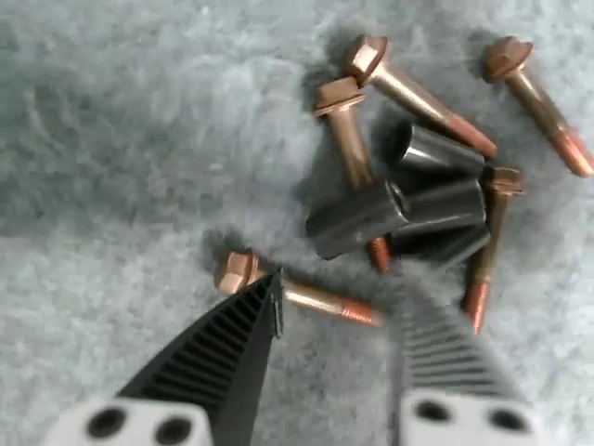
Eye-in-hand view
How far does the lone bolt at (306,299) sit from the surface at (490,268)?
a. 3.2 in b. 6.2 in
a.

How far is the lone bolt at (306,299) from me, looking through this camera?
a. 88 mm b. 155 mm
b.

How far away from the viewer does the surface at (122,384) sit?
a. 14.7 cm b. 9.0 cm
a.

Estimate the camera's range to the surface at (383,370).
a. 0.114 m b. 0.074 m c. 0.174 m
c.

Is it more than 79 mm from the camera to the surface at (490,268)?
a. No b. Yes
b.

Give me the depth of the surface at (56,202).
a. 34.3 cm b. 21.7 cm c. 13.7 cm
c.

